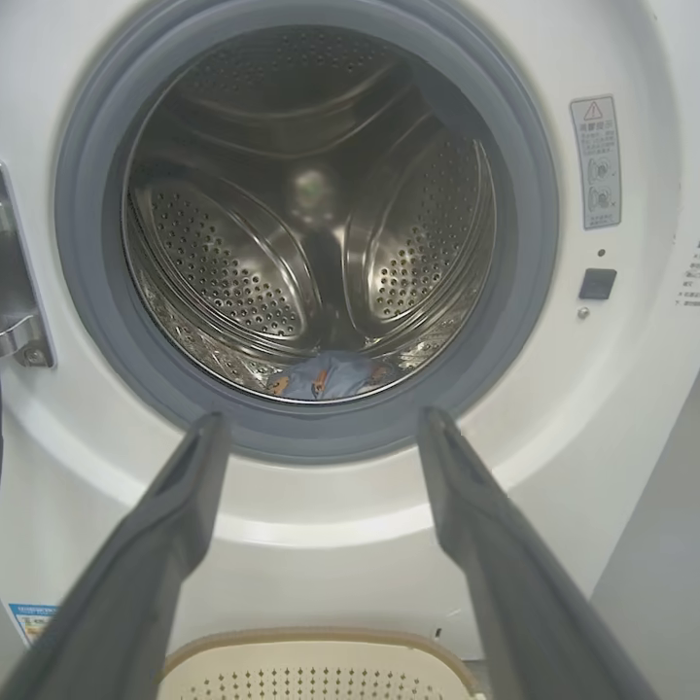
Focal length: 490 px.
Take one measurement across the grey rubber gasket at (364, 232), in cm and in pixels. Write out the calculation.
Real size ≈ 31.3 cm
Opposite edges: (56, 232), (557, 232)
Size in the image = 557 - 56 = 501 px
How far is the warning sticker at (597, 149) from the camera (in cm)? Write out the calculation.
Real size ≈ 8.0 cm
Opposite edges: (591, 97), (606, 225)
Size in the image = √((606 - 591)² + (225 - 97)²) = 129 px
Distance from the camera = focal length × real size / size in the image = 490 × 8.0 / 129 = 30.4 cm
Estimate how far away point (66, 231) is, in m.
0.290
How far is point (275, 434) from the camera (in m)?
0.390
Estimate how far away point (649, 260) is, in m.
0.317
